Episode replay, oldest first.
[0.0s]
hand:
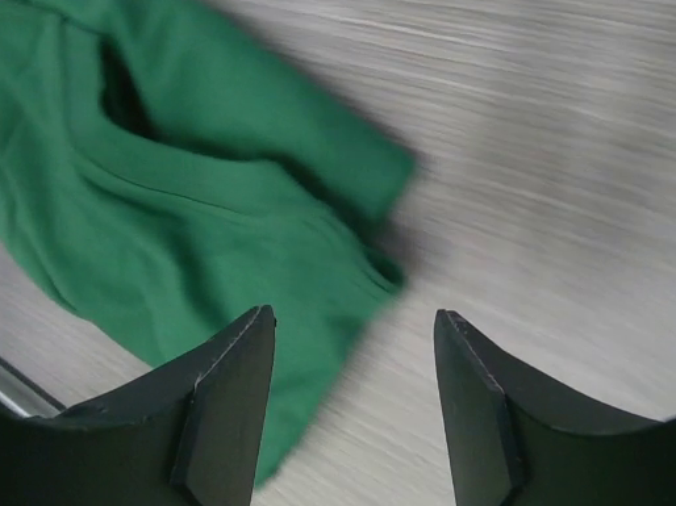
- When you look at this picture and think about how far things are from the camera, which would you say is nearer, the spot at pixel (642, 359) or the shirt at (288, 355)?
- I'd say the spot at pixel (642, 359).
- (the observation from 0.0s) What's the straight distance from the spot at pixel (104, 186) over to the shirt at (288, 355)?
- Roughly 11.6 cm.
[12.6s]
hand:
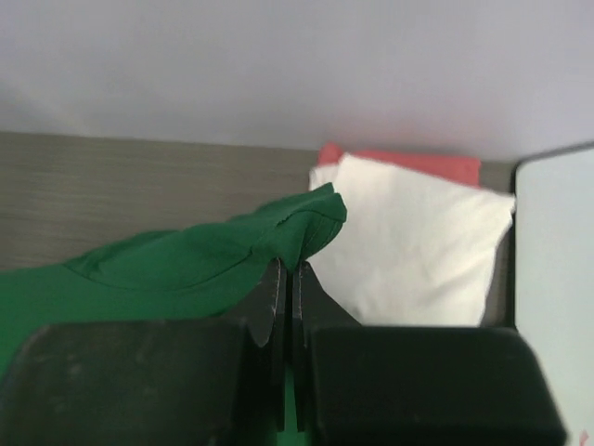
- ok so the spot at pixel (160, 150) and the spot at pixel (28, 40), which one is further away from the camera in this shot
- The spot at pixel (160, 150), it's more distant.
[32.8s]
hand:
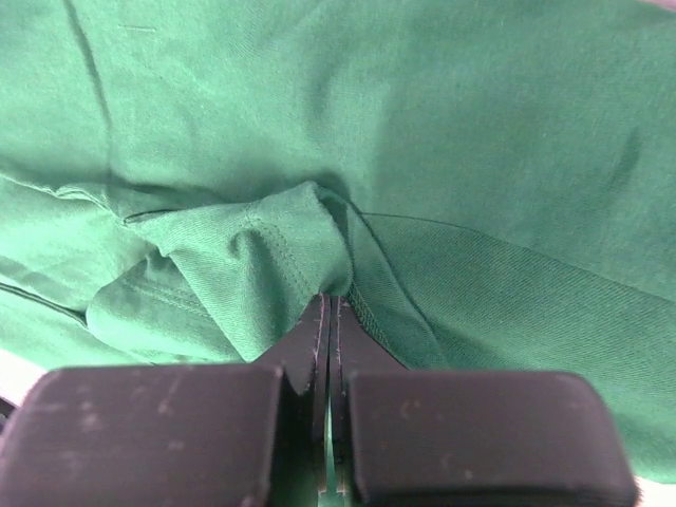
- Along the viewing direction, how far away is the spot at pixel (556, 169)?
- Roughly 10.5 cm.
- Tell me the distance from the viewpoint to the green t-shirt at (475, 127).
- 10.9 cm from the camera.
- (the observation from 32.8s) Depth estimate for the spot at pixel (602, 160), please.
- About 10.0 cm.
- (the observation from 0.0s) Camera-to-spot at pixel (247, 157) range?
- 24.2 cm from the camera.
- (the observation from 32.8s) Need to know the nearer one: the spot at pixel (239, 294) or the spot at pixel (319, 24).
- I'd say the spot at pixel (319, 24).
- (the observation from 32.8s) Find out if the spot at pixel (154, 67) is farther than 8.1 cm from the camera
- yes
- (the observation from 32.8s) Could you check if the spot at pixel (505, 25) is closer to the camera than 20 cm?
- yes
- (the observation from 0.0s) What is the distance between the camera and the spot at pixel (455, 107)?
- Depth: 21.2 cm.
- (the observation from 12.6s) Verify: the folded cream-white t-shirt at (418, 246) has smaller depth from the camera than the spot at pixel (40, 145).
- yes
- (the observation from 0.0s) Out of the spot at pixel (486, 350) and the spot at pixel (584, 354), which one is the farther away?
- The spot at pixel (584, 354) is deeper.
